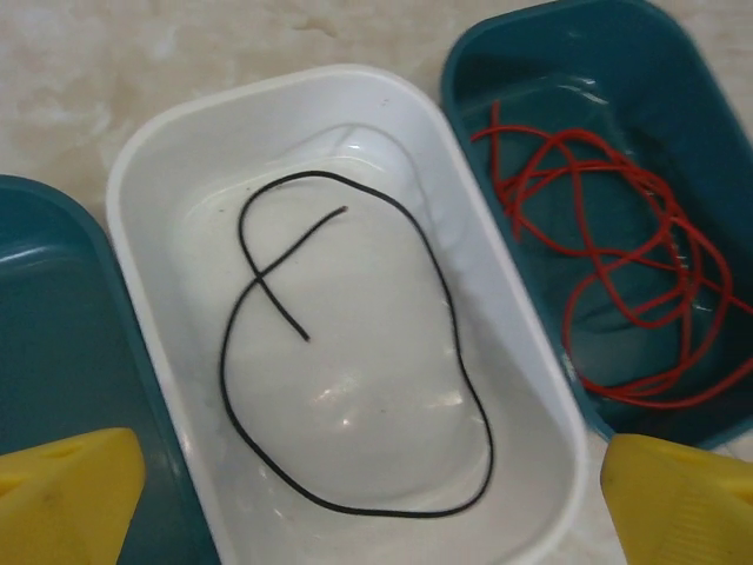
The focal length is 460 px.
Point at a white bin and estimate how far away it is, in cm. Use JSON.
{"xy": [365, 411], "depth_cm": 25.7}
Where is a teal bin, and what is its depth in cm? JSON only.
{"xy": [610, 67], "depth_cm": 30.1}
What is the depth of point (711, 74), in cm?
26.2
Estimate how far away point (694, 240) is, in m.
0.295
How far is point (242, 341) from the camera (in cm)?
25.4
